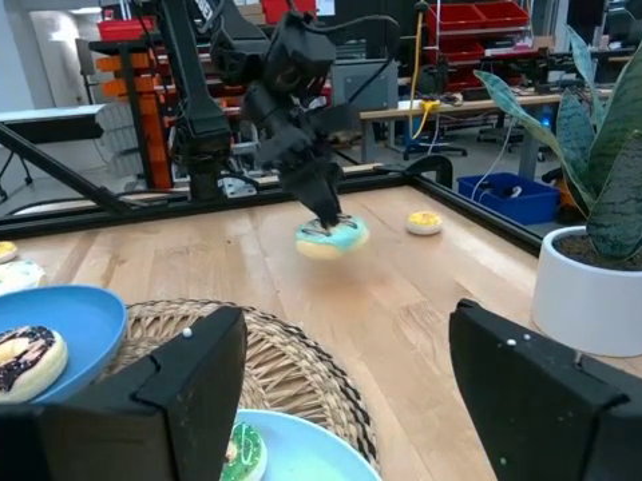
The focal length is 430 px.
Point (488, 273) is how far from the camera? 48.3 centimeters.
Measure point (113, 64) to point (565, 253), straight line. 250.4 centimeters.
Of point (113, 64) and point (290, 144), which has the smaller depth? Point (290, 144).
